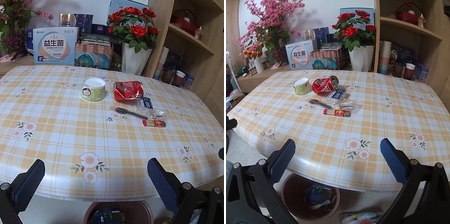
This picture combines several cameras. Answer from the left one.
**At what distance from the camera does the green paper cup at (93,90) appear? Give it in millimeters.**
377 mm.

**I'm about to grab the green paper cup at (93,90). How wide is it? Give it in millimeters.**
75 mm.

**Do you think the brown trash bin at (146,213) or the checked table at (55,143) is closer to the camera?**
The checked table.

